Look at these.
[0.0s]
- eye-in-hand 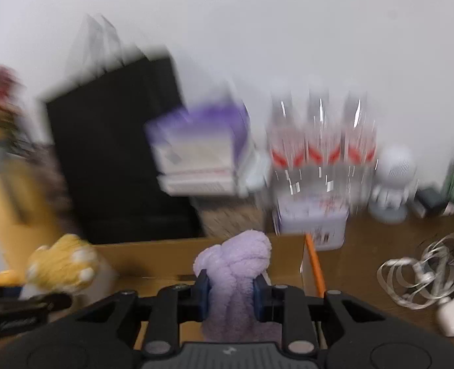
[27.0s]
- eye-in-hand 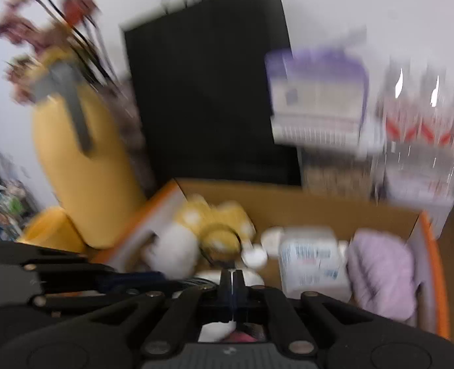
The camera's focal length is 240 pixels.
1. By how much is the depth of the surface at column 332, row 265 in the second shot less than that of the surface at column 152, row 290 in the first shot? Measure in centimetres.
11.9 cm
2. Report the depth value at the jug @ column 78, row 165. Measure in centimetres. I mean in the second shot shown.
28.8 cm
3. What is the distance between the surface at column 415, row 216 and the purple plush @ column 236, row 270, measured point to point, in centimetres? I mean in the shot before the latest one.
43.5 cm
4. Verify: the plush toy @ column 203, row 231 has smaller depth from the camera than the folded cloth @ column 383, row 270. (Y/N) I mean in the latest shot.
N
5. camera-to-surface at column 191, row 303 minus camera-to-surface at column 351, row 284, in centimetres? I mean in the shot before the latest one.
-19.1 cm
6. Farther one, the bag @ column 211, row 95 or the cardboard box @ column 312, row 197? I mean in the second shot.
The bag
